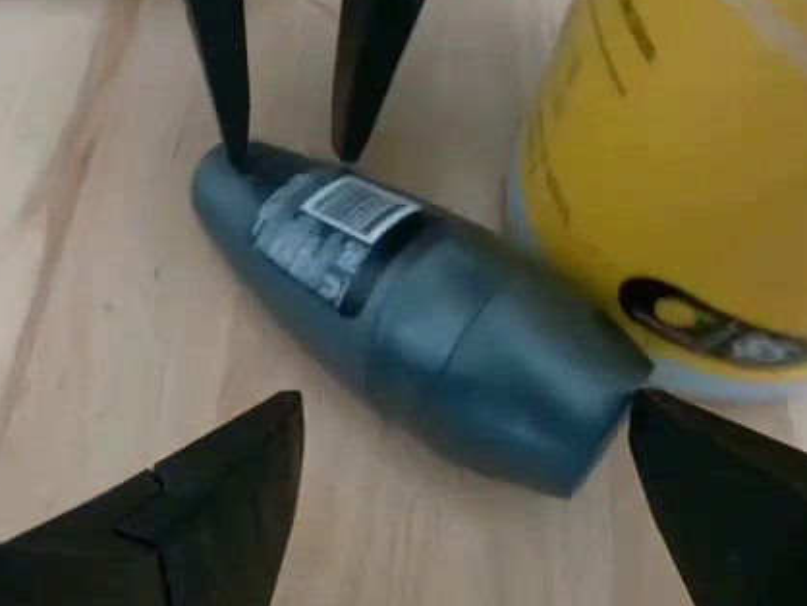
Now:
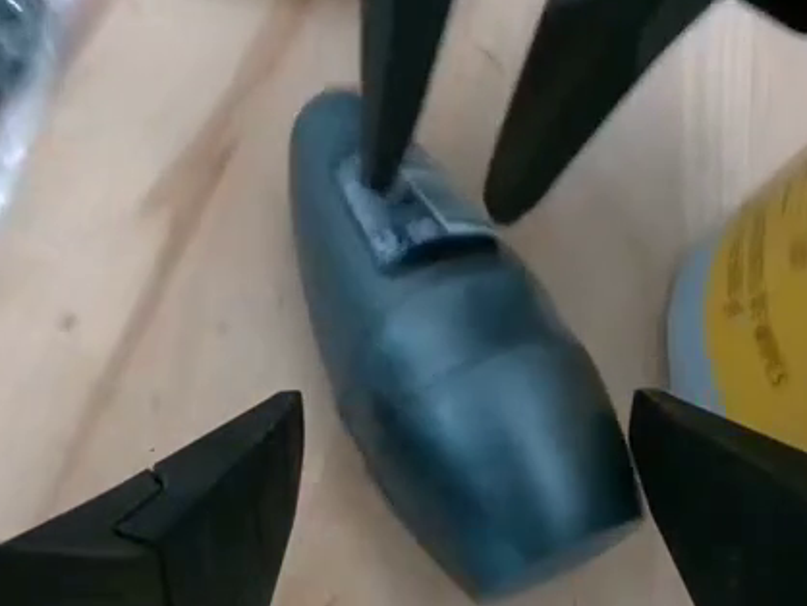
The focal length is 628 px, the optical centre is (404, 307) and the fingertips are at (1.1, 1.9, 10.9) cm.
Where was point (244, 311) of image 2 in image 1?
[127, 289]
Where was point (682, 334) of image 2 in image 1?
[512, 203]
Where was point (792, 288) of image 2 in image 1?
[558, 136]
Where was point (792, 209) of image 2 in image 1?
[554, 72]
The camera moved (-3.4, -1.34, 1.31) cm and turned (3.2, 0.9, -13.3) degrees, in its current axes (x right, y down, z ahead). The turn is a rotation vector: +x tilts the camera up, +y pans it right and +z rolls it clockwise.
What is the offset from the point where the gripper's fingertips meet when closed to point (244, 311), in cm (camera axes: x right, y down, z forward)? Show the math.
In image 1: (127, 289)
Lens distortion: small
Corrected for the turn = (127, 289) rotated by (-3.2, -0.9, 13.3) degrees = (124, 259)
Parallax in x = 124 - 244 = -120 px
Pixels from centre = 124 - 404 = -280 px
Depth = (focal length * move right - pixels from centre * move ahead) / parallax = (628 * (-3.4) - (-280) * 1.31) / (-120) = (-2135.2 - (-366.8)) / (-120) = -1768.4 / (-120) = 14.7 cm
Right of the camera = (x - centre x) * depth / focal length = (244 - 404) * 14.7 / 628 = -3.7 cm
Down from the camera = (y - centre y) * depth / focal length = (311 - 307) * 14.7 / 628 = 0.1 cm
From the fingertips = (right, down, depth) - fingertips = (-3.7, 0.1, 14.7) - (1.1, 1.9, 10.9) = (-4.8, -1.8, 3.8) cm
Would closing now pinch that exact spot? no
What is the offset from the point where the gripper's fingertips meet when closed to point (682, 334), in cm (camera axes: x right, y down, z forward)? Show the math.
In image 1: (512, 203)
Lens distortion: small
Corrected for the turn = (512, 203) rotated by (-3.2, -0.9, 13.3) degrees = (518, 265)
Parallax in x = 518 - 682 = -164 px
Pixels from centre = 518 - 404 = 114 px
Depth = (focal length * move right - pixels from centre * move ahead) / parallax = (628 * (-3.4) - 114 * 1.31) / (-164) = (-2135.2 - 149.34) / (-164) = -2284.54 / (-164) = 13.9 cm
Right of the camera = (x - centre x) * depth / focal length = (682 - 404) * 13.9 / 628 = 6.2 cm
Down from the camera = (y - centre y) * depth / focal length = (334 - 307) * 13.9 / 628 = 0.6 cm
From the fingertips = (right, down, depth) - fingertips = (6.2, 0.6, 13.9) - (1.1, 1.9, 10.9) = (5.1, -1.3, 3.0) cm
Would closing now pinch that exact spot? no
